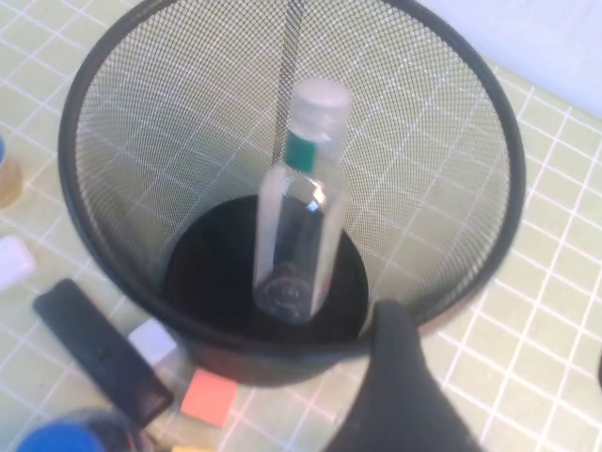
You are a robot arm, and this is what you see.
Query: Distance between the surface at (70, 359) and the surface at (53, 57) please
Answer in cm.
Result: 34.4 cm
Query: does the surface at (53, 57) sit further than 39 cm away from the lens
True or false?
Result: True
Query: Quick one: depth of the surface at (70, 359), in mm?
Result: 479 mm
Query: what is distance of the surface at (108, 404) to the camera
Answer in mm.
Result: 463 mm
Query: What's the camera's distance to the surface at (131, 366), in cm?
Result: 46.4 cm
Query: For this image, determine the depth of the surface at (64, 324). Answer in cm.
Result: 47.5 cm
